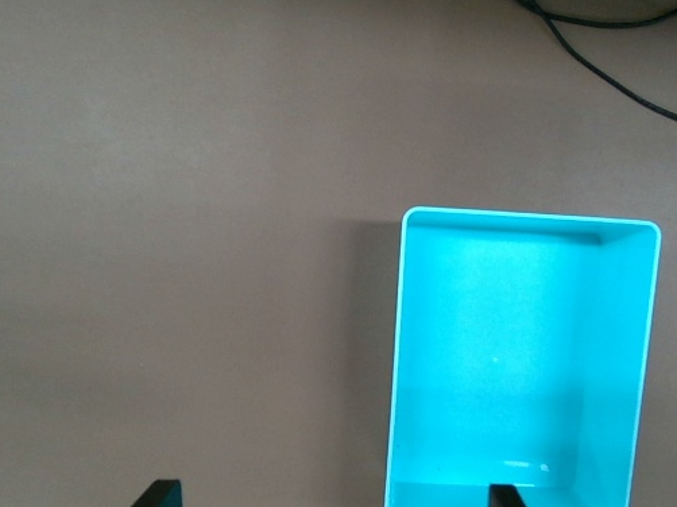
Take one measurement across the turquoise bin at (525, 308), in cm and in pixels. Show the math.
Real span ≈ 25.1 cm
Edge pixels: (394, 371), (642, 386)
Apparent span = √((642 − 394)² + (386 − 371)²) = 248 px
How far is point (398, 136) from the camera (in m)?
0.562
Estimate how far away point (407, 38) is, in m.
0.551
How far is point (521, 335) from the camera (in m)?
0.590
